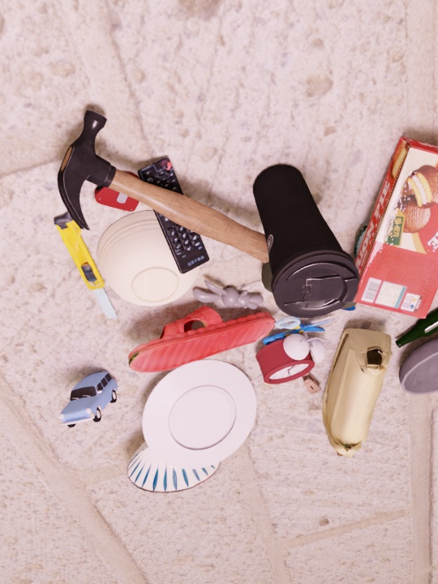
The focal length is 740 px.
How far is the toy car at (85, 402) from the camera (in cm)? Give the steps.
Edges: (111, 374), (68, 426)
Actual span across the view ~ 10.8 cm
Apparent span = sqrt((111 - 68)**2 + (426 - 374)**2) = 67 px
Depth = focal length * actual span / apparent span = 740 * 10.8 / 67 = 119.3 cm
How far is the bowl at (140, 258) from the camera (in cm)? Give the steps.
Edges: (112, 224), (169, 303)
Actual span across the view ~ 13.8 cm
Apparent span = sqrt((169 - 112)**2 + (303 - 224)**2) = 97 px
Depth = focal length * actual span / apparent span = 740 * 13.8 / 97 = 105.3 cm
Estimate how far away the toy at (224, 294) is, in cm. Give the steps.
Edges: (193, 287), (260, 305)
Actual span across the view ~ 10.7 cm
Apparent span = sqrt((260 - 193)**2 + (305 - 287)**2) = 69 px
Depth = focal length * actual span / apparent span = 740 * 10.7 / 69 = 114.8 cm
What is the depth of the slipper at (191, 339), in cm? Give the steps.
Edges: (128, 361), (271, 315)
Actual span across the view ~ 23.7 cm
Apparent span = sqrt((271 - 128)**2 + (361 - 315)**2) = 150 px
Depth = focal length * actual span / apparent span = 740 * 23.7 / 150 = 116.9 cm
